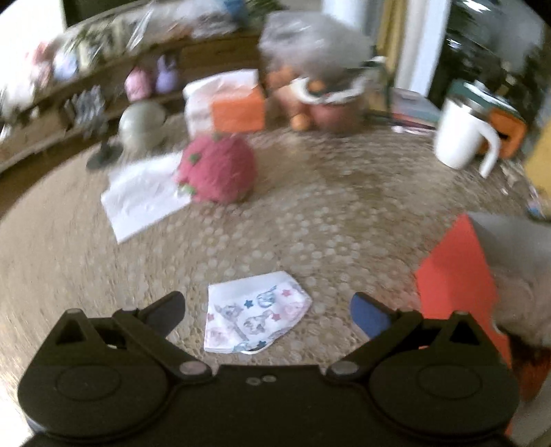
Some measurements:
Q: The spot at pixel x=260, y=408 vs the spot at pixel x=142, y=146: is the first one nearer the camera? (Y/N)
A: Y
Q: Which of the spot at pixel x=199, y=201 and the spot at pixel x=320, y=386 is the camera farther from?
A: the spot at pixel x=199, y=201
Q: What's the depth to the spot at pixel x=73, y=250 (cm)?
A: 28.2 cm
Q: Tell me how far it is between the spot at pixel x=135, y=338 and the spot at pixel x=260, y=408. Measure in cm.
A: 4.7 cm
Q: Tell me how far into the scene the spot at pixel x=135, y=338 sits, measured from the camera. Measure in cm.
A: 6.9 cm
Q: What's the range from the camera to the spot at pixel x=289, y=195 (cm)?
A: 34.0 cm
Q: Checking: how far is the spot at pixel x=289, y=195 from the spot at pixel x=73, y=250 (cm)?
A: 31.6 cm
